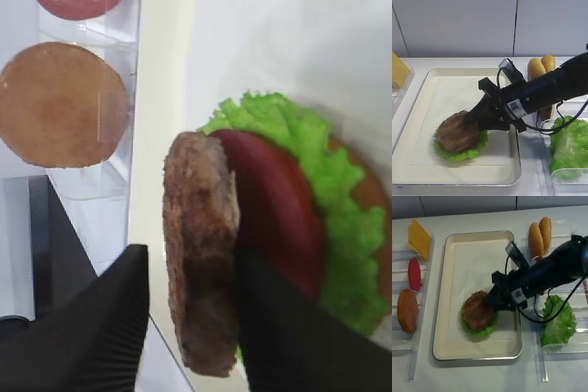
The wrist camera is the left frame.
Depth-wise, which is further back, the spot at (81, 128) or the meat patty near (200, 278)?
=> The spot at (81, 128) is further.
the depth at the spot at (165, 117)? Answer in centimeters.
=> Around 25.1 cm.
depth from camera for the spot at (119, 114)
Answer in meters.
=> That's 0.311 m.
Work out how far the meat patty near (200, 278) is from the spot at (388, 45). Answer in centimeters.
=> Roughly 9.0 cm in a straight line.
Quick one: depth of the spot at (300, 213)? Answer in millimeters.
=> Roughly 127 mm.
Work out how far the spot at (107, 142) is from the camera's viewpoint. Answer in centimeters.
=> 31.7 cm from the camera.
